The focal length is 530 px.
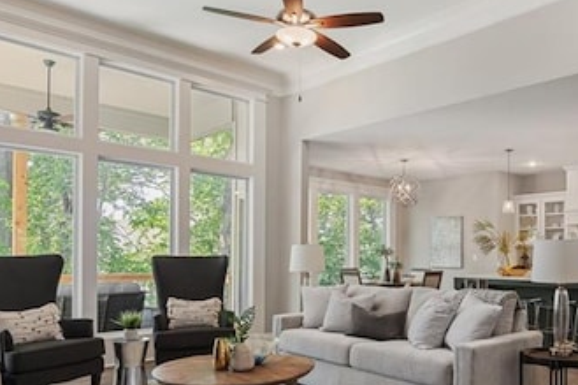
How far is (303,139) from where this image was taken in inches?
286

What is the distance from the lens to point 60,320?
486 centimetres

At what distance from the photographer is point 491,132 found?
6478 millimetres

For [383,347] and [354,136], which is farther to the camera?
[354,136]

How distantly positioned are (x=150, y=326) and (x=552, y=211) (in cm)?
716

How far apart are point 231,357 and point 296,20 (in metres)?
2.33

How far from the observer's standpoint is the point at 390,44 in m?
5.91

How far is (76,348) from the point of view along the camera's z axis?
449 cm

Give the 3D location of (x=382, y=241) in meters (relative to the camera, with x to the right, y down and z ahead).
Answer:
(1.98, 1.03, 10.89)

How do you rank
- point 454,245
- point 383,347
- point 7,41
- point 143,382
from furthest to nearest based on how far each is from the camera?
point 454,245
point 7,41
point 143,382
point 383,347

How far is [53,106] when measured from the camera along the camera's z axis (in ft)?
19.7

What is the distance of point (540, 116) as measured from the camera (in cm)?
562

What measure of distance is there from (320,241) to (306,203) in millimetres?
2694

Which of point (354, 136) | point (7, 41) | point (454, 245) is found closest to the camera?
point (7, 41)

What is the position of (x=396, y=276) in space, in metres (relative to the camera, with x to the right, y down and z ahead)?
(1.69, 1.32, 8.04)

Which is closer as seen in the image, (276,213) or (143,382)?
(143,382)

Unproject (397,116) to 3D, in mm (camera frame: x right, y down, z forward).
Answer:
(1233, -829, 5894)

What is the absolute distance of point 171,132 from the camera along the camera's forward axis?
6.73m

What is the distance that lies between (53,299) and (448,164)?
6.37 metres

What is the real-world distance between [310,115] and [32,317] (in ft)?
13.1

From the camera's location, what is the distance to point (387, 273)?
8371 mm

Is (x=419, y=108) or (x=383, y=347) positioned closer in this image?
(x=383, y=347)

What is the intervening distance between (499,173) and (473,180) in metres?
0.55
